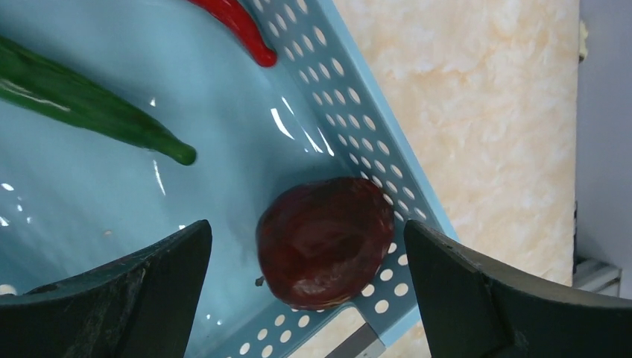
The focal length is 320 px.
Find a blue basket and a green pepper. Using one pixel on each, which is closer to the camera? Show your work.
Blue basket: at (288, 124), depth ≈ 21.0 cm
Green pepper: at (42, 86), depth ≈ 15.2 cm
Compare the depths: 15.2 < 21.0
Closer to the camera: green pepper
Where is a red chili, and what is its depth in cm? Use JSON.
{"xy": [235, 22], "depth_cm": 17.1}
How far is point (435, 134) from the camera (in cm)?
25.0
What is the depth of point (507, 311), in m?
0.070
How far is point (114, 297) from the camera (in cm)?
7.5
